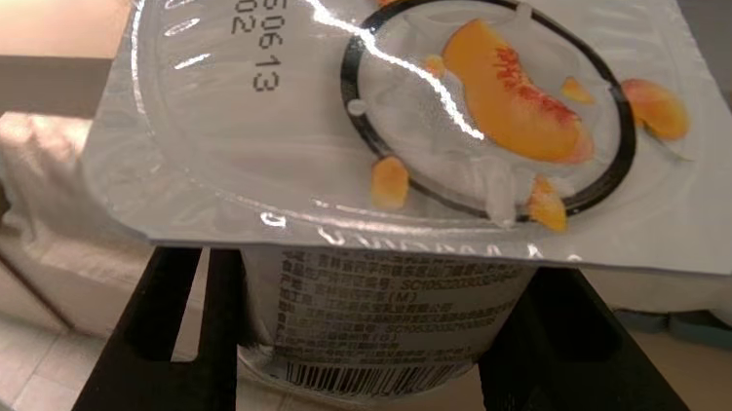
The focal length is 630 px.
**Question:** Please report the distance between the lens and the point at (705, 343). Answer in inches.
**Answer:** 33.7 inches

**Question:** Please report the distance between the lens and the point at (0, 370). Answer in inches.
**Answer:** 61.1 inches

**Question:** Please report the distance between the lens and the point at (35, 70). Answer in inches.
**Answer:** 27.4 inches

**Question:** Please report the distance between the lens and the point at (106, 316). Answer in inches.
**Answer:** 52.9 inches

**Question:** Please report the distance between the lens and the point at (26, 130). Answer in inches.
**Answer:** 45.5 inches

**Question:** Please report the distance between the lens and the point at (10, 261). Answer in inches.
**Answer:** 51.5 inches

